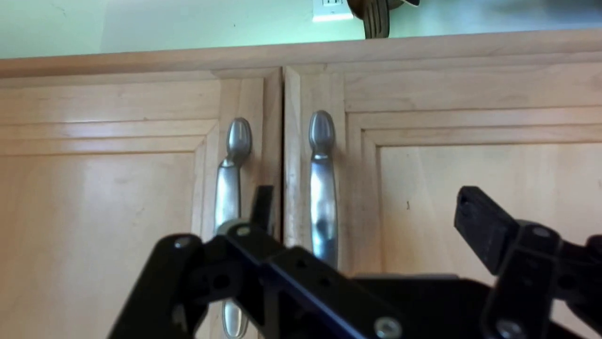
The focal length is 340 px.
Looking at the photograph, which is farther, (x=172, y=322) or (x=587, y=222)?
(x=587, y=222)

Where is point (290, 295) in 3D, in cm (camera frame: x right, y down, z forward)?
(-0.3, 3.1, 8.7)

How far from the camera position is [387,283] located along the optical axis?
0.094m

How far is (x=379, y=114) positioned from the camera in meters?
0.211

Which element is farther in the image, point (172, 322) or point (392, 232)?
point (392, 232)

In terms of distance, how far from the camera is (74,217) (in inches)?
8.88

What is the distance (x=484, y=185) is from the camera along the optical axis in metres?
0.200

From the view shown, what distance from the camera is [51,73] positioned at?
0.834 feet

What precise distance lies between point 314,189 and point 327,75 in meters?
0.080

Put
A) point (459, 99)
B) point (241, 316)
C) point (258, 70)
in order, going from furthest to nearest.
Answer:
1. point (258, 70)
2. point (459, 99)
3. point (241, 316)

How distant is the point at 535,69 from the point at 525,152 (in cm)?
5.2

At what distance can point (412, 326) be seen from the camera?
0.233 feet

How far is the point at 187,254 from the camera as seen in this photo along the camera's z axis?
10.1cm

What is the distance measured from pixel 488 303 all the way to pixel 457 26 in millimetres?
602

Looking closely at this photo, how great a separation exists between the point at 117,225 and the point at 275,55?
15.5 cm

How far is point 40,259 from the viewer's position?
22.2 centimetres

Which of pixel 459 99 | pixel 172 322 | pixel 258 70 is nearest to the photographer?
pixel 172 322

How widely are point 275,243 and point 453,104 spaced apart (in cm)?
15.3

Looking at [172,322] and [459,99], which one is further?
[459,99]

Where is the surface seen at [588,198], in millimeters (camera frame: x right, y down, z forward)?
(159, 16, 192)

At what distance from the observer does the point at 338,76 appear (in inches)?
8.73

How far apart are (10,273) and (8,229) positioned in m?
0.029

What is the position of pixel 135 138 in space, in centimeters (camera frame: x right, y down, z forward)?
(-11.0, -2.1, 22.7)
